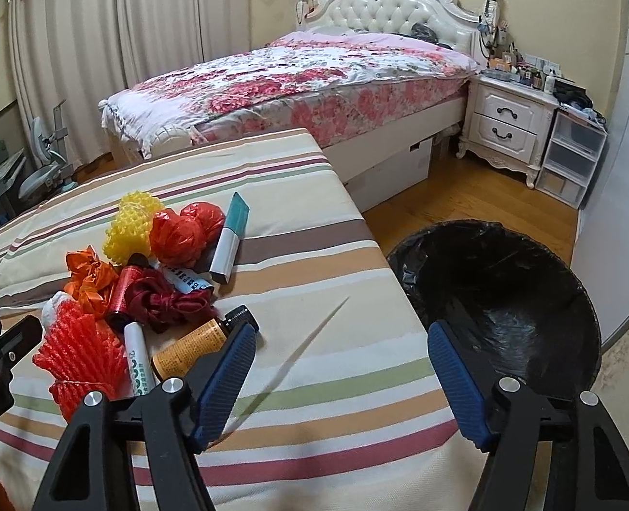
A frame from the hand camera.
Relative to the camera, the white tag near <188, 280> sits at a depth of 21 centimeters.
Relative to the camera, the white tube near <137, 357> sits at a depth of 16 centimeters.
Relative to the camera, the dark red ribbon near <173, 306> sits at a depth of 18 centimeters.
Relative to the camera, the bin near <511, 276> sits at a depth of 35 centimeters.
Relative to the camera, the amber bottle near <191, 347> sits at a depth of 16 centimeters.
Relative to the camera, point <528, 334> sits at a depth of 31 centimeters.
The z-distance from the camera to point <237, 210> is 26 centimeters.
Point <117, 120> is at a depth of 88 centimeters.
